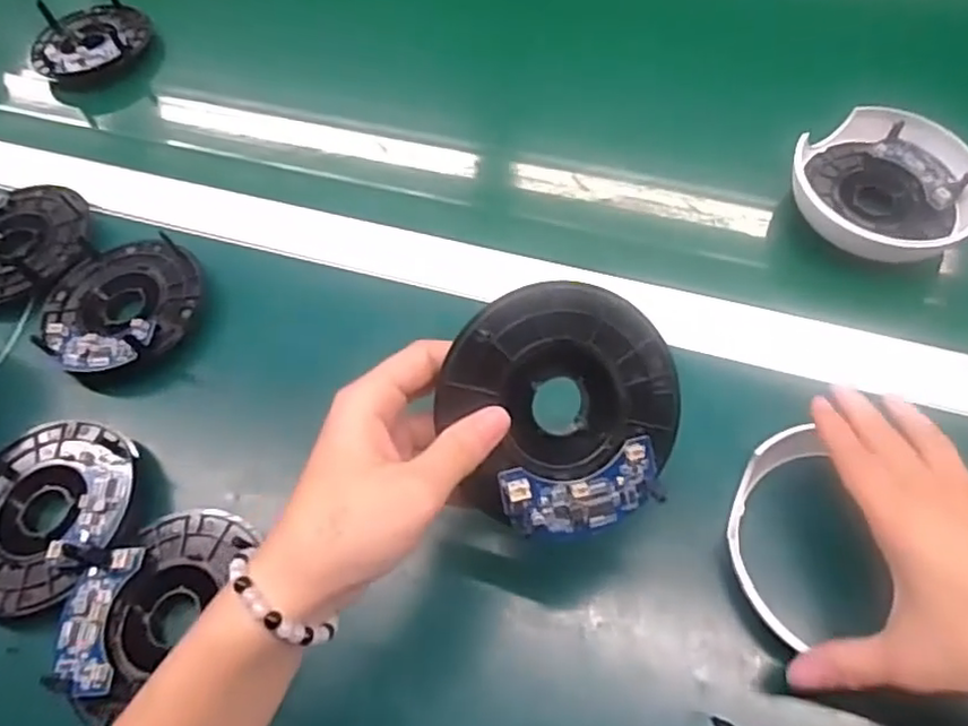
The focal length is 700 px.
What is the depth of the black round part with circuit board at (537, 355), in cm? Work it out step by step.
Edge pixels: (557, 281), (557, 535)
Physical span ≈ 10.7 cm
Span in pixels = 535 − 281 = 254 px
Depth = focal length × physical span ÷ span in pixels = 700 × 10.7 ÷ 254 = 29.5 cm
